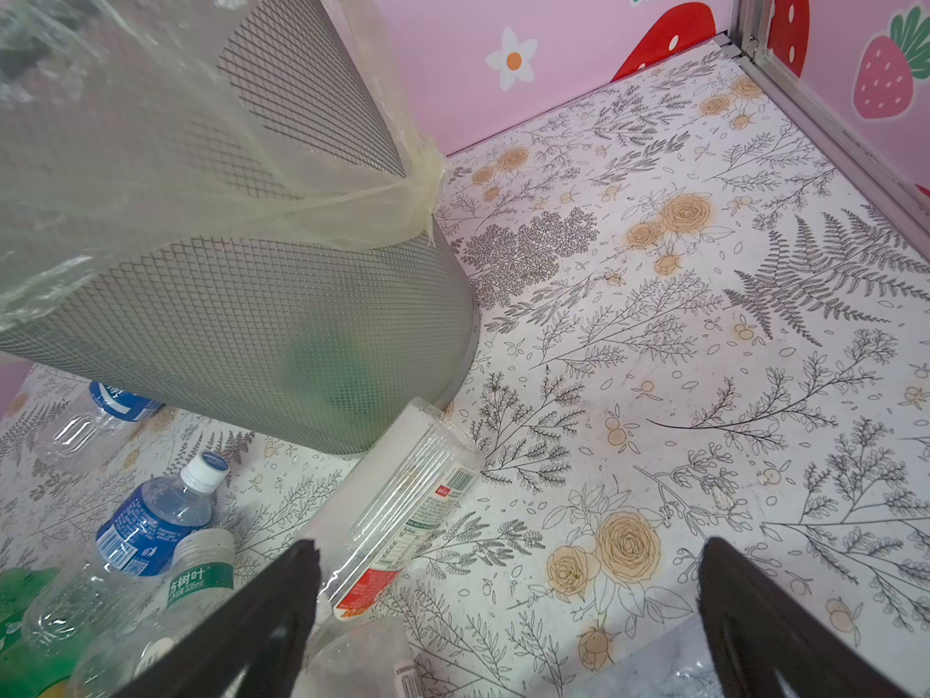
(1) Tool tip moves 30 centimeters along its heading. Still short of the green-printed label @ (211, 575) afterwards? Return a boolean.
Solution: false
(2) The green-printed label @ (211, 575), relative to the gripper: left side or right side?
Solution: Left, judging by the image.
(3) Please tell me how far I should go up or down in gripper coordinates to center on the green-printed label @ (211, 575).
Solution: Go 20.0 centimeters down.
